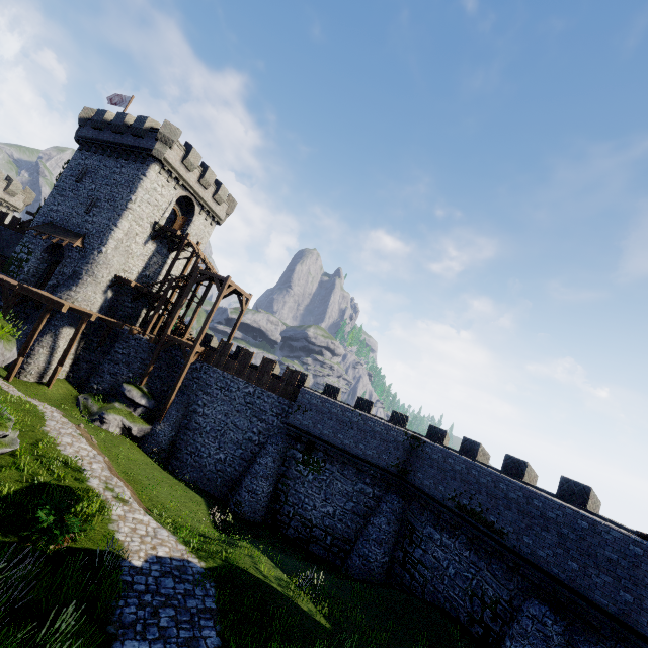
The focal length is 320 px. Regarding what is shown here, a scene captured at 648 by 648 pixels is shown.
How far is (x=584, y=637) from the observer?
11.3 m

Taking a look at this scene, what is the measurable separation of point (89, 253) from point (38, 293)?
5274 millimetres

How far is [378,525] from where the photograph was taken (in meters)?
18.6

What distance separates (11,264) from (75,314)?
9838mm

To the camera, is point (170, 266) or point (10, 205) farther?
point (10, 205)

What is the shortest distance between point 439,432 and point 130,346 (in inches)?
979

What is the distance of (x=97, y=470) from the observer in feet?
47.4

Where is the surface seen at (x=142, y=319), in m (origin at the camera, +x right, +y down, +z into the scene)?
(-16.25, -0.41, 28.97)

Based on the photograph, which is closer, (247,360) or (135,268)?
(247,360)

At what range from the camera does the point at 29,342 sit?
71.6ft

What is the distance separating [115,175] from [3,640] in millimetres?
31496

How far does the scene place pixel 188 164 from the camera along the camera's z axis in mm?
29875

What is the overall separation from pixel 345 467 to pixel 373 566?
5.30 metres

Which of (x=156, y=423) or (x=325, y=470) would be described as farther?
(x=156, y=423)

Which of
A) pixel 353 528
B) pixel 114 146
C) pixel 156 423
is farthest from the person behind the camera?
pixel 114 146

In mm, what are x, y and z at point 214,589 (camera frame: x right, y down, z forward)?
(-3518, 8511, 10375)

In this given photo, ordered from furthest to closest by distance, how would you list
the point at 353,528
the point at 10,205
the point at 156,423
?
1. the point at 10,205
2. the point at 156,423
3. the point at 353,528

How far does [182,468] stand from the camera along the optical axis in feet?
77.1

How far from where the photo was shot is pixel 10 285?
23438mm

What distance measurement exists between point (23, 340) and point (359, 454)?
26.0 m

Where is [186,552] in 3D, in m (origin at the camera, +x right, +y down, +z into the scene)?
(-4.97, 8.27, 11.74)

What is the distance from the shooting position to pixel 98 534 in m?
10.7

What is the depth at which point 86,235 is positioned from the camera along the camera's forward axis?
27.2 m
